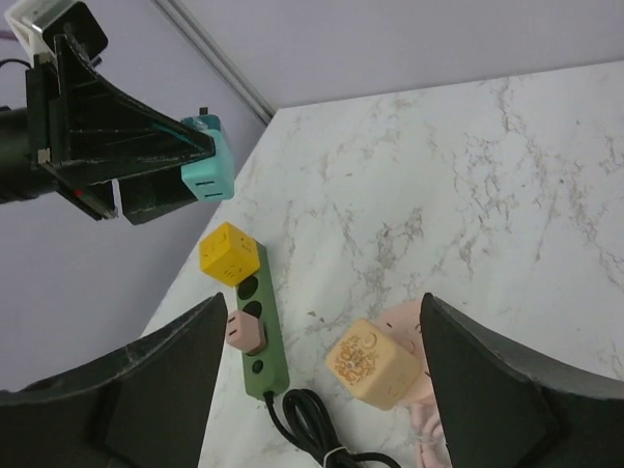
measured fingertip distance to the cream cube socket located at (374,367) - 20.9 cm
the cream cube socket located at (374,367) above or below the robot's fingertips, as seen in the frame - below
